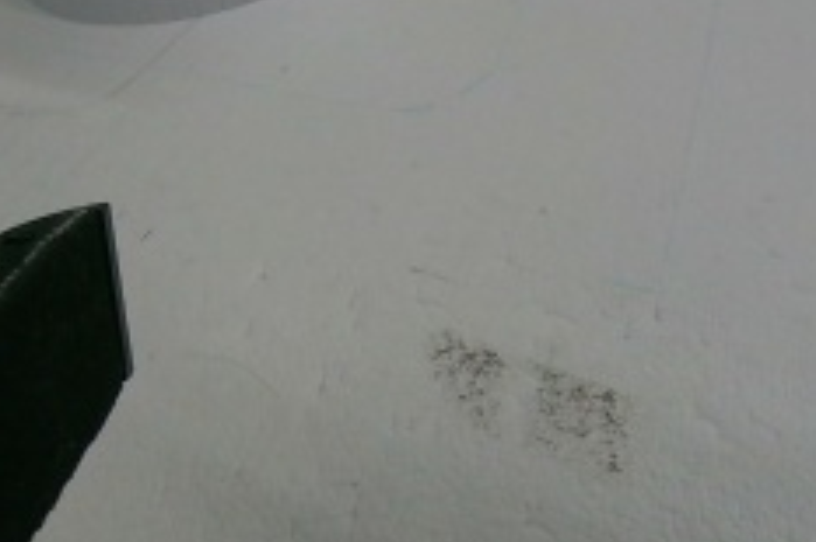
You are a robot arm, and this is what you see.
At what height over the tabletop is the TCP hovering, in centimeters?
~8.1cm

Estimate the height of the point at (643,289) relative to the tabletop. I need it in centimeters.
~0.0cm

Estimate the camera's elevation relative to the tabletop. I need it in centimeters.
~16.6cm

